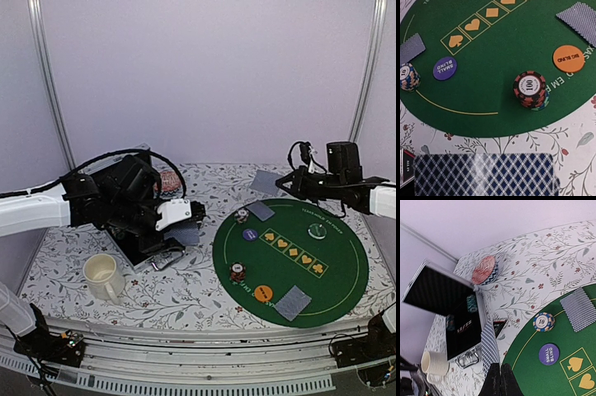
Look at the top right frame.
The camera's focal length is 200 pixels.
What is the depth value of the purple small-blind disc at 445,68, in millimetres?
I'd estimate 335 millimetres.

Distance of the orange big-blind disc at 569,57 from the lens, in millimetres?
About 273 millimetres.

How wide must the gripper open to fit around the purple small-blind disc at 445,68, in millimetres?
I'd estimate 47 millimetres.

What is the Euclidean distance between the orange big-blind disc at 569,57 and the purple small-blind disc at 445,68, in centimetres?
About 20.7 centimetres.

